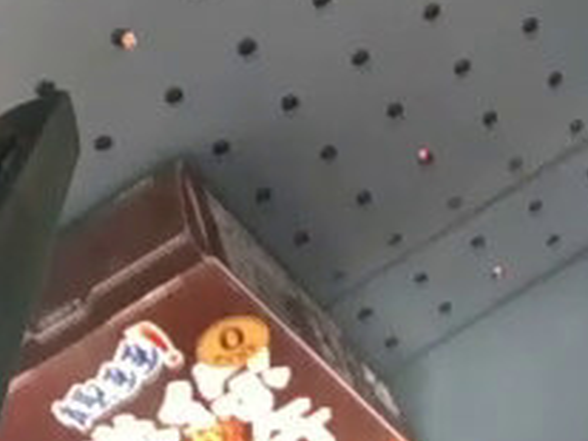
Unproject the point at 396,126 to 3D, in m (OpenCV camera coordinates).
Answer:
(0.034, -0.031, 0.296)

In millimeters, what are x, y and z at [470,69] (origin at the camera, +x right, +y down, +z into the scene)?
(56, -48, 289)

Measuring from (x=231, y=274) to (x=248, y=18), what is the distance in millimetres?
70

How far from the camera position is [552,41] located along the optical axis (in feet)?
0.952

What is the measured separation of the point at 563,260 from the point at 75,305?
198mm

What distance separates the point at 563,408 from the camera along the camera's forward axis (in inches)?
13.12

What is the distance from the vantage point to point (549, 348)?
1.143 ft

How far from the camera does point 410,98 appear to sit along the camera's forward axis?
290 millimetres

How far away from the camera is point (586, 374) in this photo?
1.102ft

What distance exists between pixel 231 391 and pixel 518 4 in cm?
14.6

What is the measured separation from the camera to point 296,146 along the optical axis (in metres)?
0.289

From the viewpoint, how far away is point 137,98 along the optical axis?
262 millimetres

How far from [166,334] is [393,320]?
125mm

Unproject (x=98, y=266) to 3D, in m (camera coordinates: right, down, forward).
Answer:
(-0.054, 0.012, 0.263)

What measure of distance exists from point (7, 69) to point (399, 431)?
0.597 feet

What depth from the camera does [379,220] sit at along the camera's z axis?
321 millimetres

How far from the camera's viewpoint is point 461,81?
0.291 metres

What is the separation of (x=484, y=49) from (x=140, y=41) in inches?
4.22
